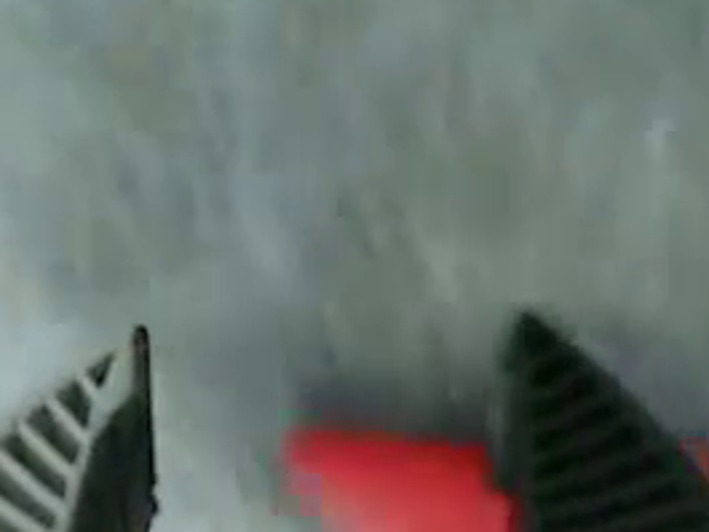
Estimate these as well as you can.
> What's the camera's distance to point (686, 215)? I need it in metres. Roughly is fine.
Looks like 0.12 metres.
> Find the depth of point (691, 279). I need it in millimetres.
It's about 121 millimetres away.
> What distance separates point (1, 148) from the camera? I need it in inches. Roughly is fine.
About 5 inches from the camera.
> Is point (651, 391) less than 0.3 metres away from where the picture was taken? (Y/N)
Y
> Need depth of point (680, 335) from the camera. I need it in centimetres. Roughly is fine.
12 centimetres or so.
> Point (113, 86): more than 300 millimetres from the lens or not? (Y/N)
N
